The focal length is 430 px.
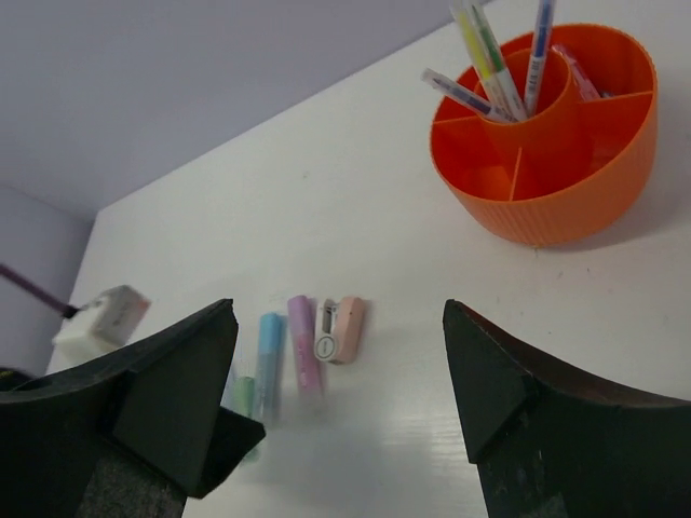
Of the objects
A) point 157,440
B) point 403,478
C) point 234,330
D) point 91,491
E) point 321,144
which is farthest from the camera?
point 321,144

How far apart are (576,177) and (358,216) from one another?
233 millimetres

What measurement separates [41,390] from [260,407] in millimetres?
388

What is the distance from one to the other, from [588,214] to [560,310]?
0.266 feet

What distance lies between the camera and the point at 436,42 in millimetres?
514

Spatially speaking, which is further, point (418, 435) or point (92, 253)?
point (92, 253)

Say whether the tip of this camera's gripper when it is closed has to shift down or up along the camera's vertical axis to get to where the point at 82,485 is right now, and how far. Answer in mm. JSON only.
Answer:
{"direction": "down", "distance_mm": 18}

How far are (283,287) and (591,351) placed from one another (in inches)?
12.57

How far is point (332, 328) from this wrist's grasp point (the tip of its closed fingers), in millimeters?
262

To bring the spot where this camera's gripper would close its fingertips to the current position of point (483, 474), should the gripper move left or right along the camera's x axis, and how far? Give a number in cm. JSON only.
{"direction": "right", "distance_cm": 3.7}

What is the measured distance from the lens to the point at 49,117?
0.66 metres

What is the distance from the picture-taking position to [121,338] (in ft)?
0.92

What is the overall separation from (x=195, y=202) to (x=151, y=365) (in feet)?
2.09

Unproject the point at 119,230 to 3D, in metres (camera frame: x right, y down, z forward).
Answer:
(-0.448, -0.049, 0.799)

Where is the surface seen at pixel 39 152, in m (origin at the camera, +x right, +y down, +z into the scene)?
(-0.549, -0.180, 0.728)

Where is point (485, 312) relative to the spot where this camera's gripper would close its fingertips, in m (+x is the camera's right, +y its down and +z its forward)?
(0.114, 0.028, 0.202)

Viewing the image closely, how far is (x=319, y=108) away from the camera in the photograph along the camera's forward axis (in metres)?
0.60

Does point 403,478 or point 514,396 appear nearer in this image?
point 514,396

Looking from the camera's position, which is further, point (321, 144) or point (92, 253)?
point (92, 253)

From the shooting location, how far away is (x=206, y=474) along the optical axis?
0.31m

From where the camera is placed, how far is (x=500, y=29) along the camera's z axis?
465 mm

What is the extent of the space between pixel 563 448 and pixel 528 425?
0.01 meters

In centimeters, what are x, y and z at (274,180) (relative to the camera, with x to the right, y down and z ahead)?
(-11.1, -10.4, 58.5)

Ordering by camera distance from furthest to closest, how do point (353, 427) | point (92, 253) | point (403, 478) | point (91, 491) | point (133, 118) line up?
point (92, 253) > point (133, 118) > point (353, 427) > point (403, 478) > point (91, 491)

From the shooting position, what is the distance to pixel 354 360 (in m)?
0.40

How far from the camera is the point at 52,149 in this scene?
0.72 meters

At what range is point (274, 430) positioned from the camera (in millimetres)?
421
